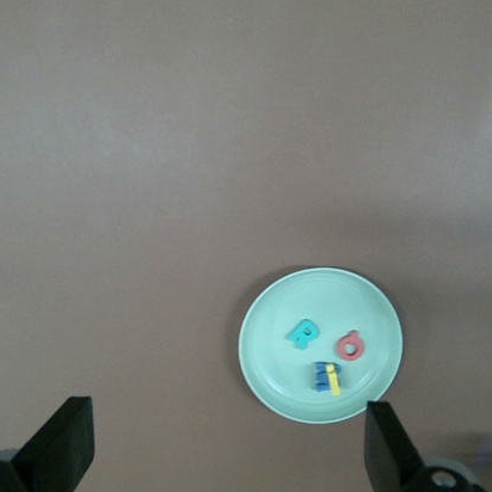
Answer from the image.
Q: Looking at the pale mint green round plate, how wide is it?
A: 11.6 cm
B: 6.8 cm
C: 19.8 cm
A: C
